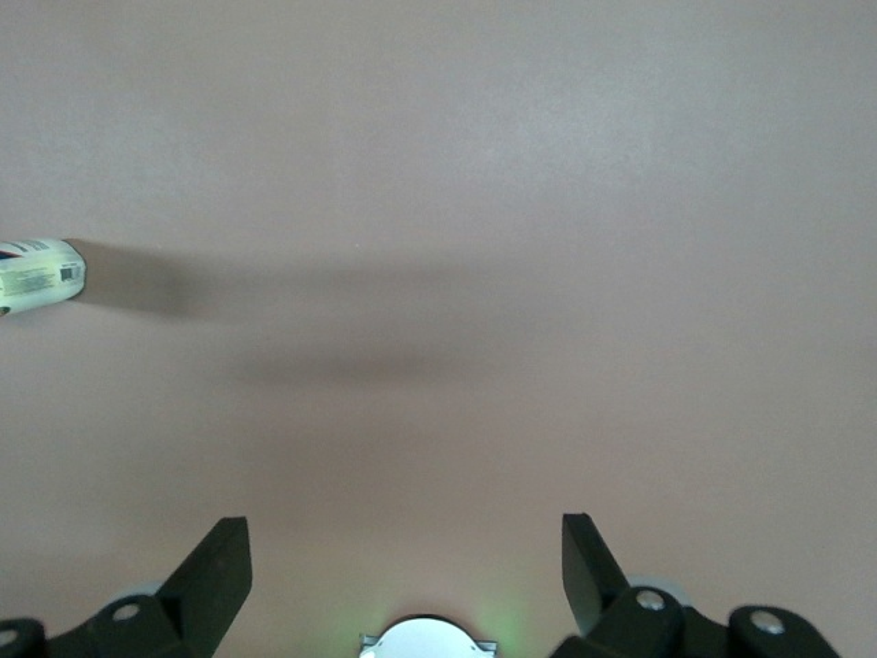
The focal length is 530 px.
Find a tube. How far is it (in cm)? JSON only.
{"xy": [39, 274], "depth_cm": 53.3}
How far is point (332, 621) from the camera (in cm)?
71.8
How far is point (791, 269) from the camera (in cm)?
55.9
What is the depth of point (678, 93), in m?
0.524
